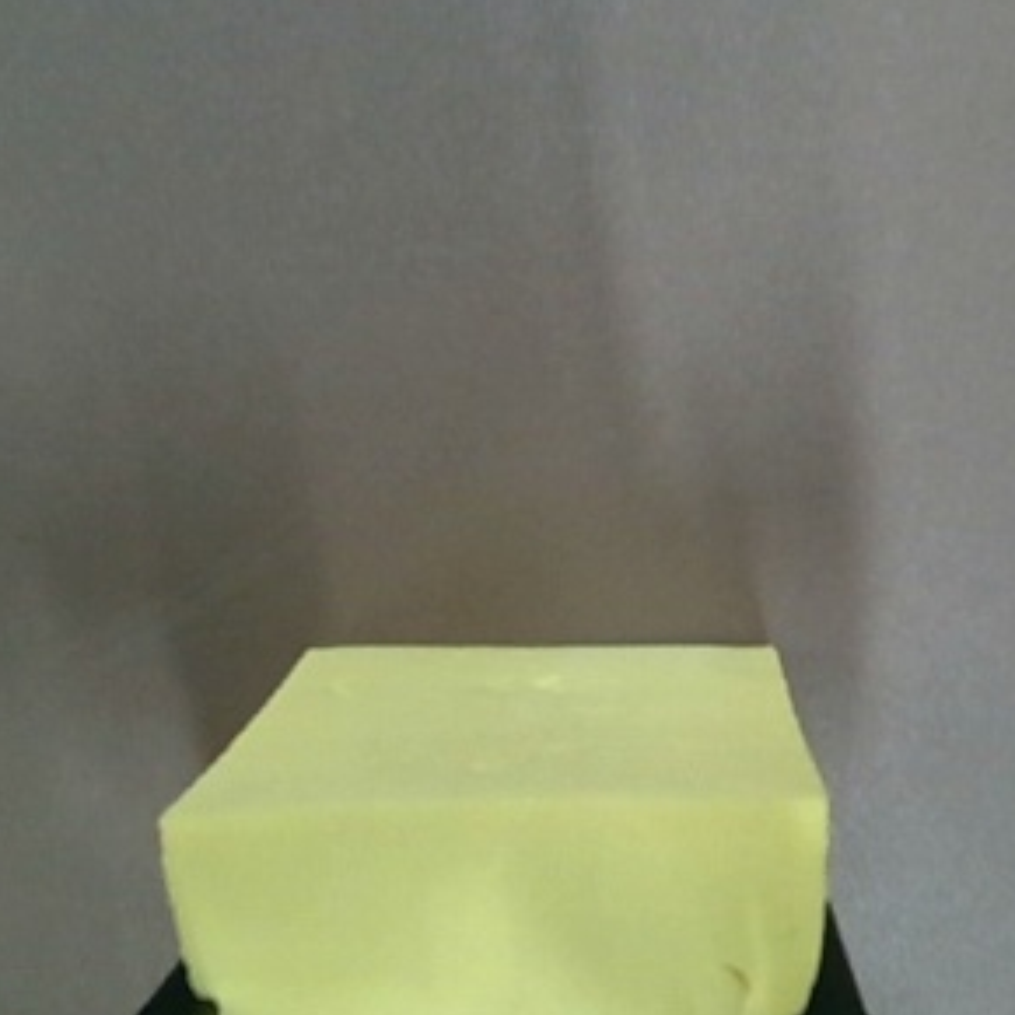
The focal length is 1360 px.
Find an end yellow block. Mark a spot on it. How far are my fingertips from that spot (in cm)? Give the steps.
Where the fingertips would meet: pixel (524, 1010), depth ≈ 16.4 cm
End yellow block: pixel (502, 887), depth ≈ 12.3 cm
Ahead = object depth − fingertip depth = 12.3 − 16.4 = -4.1 cm
Right of the fingertips ≈ 0.1 cm
Down from the fingertips ≈ -2.7 cm
Total distance = √(ahead² + right² + down²) = √((-4.1)² + 0.1² + (-2.7)²) = 4.9 cm
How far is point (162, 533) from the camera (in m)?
0.17
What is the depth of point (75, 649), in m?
0.18
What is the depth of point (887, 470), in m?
0.18
